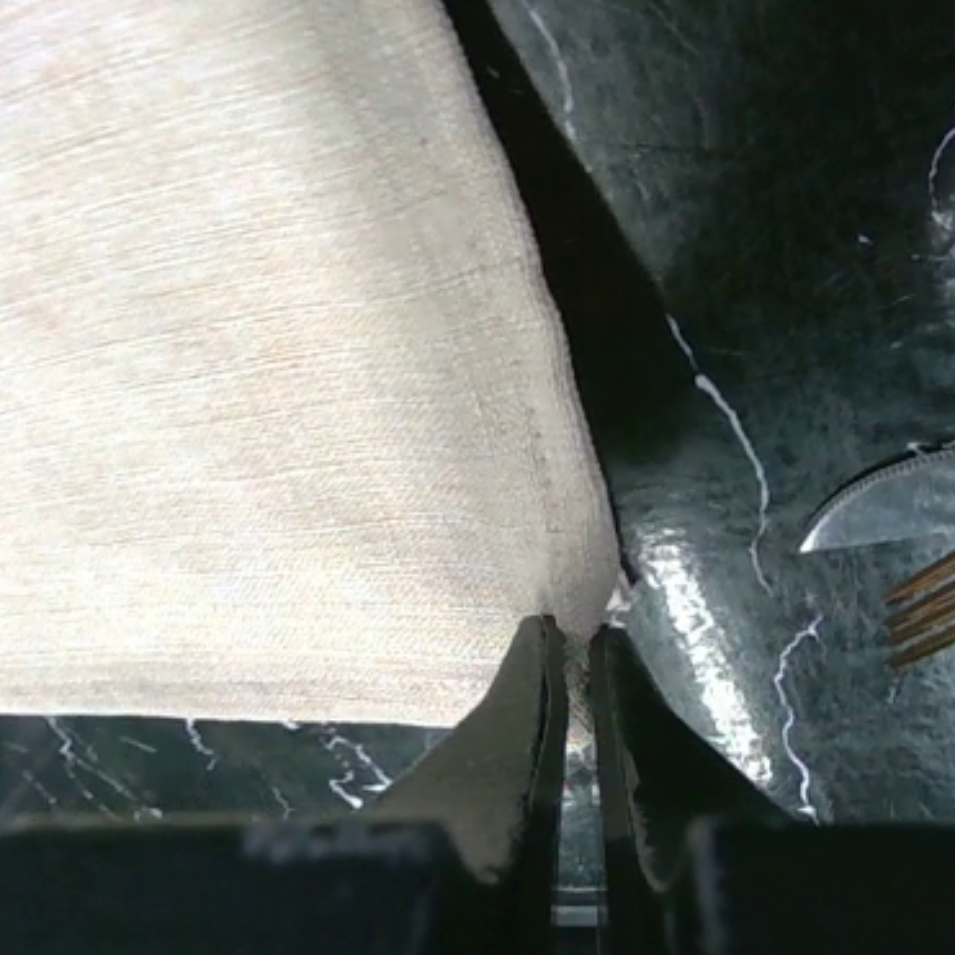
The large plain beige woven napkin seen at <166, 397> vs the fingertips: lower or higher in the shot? higher
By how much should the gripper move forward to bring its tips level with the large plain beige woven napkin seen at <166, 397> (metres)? 0.034
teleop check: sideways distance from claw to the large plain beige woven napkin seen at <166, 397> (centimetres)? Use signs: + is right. -6.5
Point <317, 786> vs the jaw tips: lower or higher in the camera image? lower
